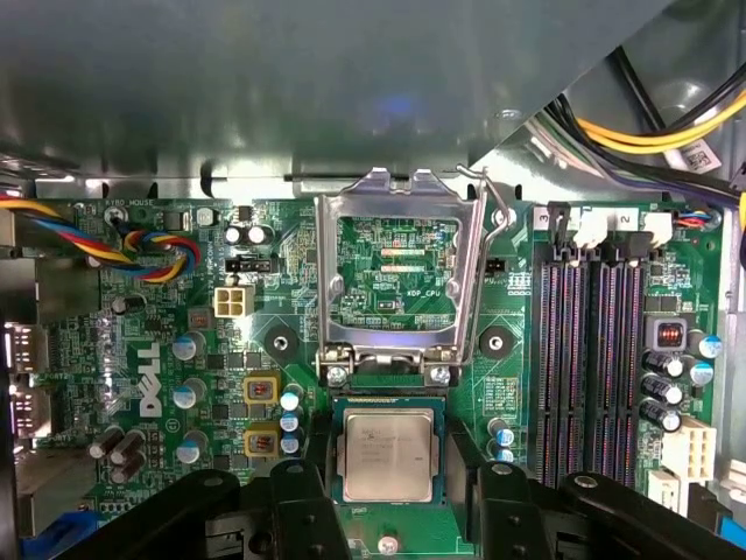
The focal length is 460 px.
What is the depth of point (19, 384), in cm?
15.7
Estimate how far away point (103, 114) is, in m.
0.09
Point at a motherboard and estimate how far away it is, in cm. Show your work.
Position in the image: (211, 368)
Edge pixels: (26, 375), (711, 381)
Size in the image = sqrt((711 - 26)^2 + (381 - 375)^2) = 685 px
True size: about 23.8 cm
Depth = focal length * true size / size in the image = 460 * 23.8 / 685 = 16.0 cm
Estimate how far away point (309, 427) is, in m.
0.16
